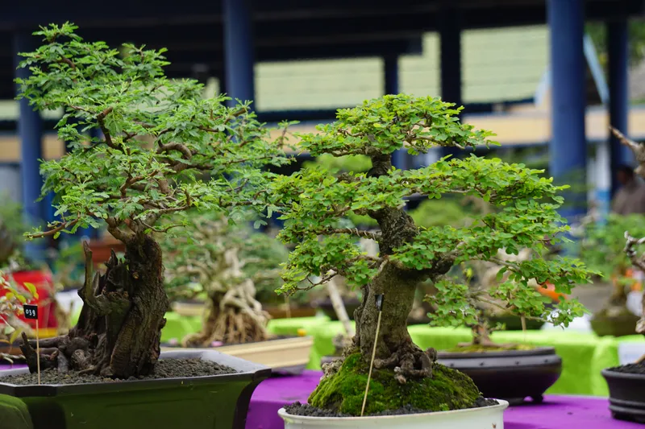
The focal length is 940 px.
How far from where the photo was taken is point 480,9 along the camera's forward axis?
15.6m

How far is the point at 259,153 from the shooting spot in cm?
303

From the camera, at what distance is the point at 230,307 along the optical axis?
4.84 meters

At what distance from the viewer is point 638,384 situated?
300cm

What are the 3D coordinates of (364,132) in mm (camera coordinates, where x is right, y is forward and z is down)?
(113, 2557, -225)

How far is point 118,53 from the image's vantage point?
9.98ft

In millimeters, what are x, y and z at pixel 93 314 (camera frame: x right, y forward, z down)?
(-766, 3137, 335)

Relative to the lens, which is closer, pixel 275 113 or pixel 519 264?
pixel 519 264

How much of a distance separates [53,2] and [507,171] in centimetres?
1270

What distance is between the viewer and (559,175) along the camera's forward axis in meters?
10.3

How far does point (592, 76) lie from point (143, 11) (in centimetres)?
1187

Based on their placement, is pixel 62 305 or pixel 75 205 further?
pixel 62 305

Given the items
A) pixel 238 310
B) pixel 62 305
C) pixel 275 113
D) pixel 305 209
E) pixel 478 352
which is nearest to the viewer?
pixel 305 209

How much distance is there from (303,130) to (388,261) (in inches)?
713

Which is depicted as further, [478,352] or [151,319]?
[478,352]

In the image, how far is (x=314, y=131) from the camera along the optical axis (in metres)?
19.5

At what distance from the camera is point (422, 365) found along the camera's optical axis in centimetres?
262

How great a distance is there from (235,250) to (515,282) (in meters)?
2.65

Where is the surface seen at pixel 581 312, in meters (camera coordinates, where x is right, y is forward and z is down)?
(0.72, 2.59, 0.27)

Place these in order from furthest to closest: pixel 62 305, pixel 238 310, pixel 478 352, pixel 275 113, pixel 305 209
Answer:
pixel 275 113 → pixel 62 305 → pixel 238 310 → pixel 478 352 → pixel 305 209

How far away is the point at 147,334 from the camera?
2.86 metres

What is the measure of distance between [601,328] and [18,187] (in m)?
23.4

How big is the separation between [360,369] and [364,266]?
1.21 ft
